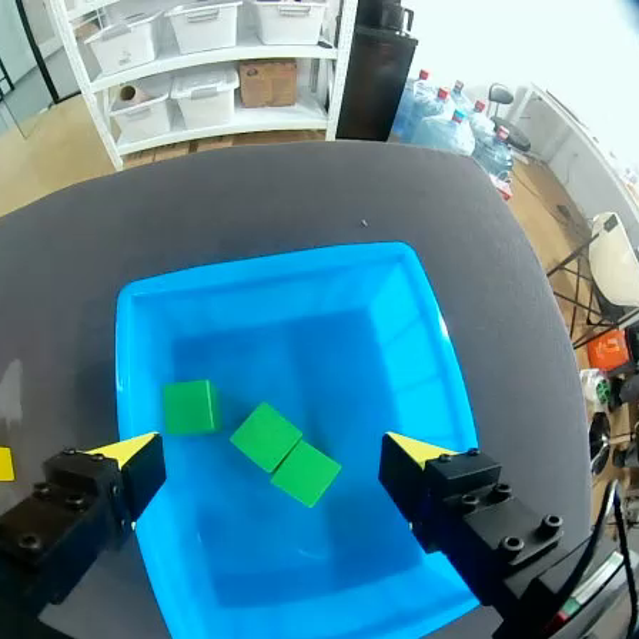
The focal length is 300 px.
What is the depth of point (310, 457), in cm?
15.3
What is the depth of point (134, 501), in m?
0.082
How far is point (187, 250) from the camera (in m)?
0.238
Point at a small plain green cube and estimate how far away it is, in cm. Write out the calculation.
Pixel: (190, 402)
Endpoints: (188, 382), (193, 434)
Apparent span = √((193 − 188)² + (434 − 382)²) = 52 px
Real span ≈ 3.1 cm
Depth = focal length × real span / apparent span = 300 × 3.1 / 52 = 17.9 cm
